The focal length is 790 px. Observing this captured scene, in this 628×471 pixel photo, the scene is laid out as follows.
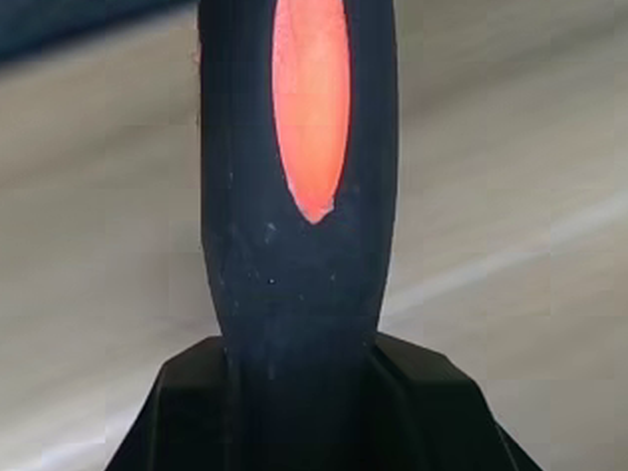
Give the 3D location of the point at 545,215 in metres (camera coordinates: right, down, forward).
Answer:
(0.060, -0.005, 0.212)

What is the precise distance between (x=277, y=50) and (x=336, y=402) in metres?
0.038

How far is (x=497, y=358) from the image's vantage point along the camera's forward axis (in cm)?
19.4

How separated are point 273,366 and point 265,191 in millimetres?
19

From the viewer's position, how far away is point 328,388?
8.3cm

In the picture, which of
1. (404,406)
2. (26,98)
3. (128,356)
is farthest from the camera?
(26,98)

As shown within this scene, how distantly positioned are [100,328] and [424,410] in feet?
0.420

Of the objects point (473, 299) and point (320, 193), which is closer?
point (320, 193)

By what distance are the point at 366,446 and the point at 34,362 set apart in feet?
0.399

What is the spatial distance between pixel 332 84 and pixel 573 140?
0.506 feet

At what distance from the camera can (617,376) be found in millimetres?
195

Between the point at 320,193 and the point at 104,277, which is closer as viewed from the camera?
the point at 320,193

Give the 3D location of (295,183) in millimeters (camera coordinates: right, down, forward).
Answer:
(-2, -5, 83)

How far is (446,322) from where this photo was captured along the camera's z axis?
197 mm

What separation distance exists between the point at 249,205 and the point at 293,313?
1.2cm

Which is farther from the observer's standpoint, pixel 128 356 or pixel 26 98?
pixel 26 98

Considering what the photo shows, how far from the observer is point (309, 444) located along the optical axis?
82 millimetres

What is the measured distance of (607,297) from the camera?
20.4 cm

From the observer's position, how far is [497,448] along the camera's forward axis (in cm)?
7.2

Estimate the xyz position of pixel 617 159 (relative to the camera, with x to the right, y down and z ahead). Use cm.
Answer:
(8.1, -2.0, 22.1)

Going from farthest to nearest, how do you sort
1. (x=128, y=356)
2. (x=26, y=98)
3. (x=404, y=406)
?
(x=26, y=98) → (x=128, y=356) → (x=404, y=406)

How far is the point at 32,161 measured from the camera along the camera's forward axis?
0.205 meters

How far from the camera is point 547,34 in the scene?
23.6cm
